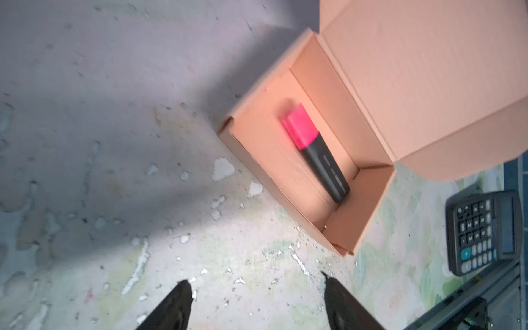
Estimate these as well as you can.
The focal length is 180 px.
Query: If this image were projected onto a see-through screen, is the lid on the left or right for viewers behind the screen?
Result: left
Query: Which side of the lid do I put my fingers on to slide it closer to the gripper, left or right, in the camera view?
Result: right
